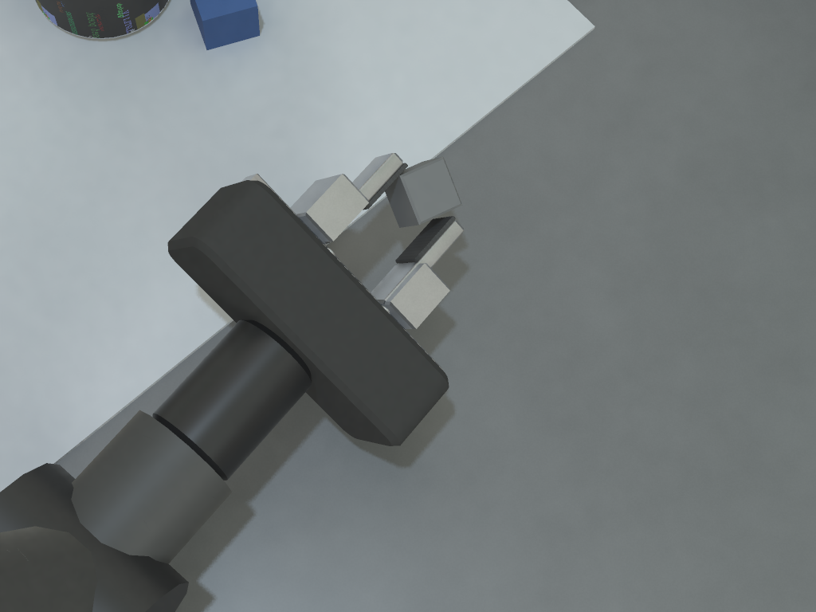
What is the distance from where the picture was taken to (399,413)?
1.819 ft

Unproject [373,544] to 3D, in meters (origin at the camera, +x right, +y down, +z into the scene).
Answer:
(-0.016, 0.110, 0.618)

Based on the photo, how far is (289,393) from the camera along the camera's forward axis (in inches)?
21.51

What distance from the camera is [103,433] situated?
62.7 centimetres

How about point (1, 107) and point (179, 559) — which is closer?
point (179, 559)

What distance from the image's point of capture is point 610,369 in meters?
0.654

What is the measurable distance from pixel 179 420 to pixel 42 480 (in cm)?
5.7

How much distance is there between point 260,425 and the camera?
0.541 metres

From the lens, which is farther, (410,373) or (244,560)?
(244,560)

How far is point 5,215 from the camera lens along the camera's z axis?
0.657m

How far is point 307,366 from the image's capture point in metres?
0.552

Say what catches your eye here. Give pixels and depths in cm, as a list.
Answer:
- cube (422,193): 57.8 cm

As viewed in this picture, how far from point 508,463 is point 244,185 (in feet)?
0.637

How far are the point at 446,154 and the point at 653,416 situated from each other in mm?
168

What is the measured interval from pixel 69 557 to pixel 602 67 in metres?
0.386

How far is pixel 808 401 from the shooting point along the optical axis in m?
0.655

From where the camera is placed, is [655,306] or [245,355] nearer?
[245,355]

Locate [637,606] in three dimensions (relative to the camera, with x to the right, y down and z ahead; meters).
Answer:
(0.105, 0.138, 0.617)
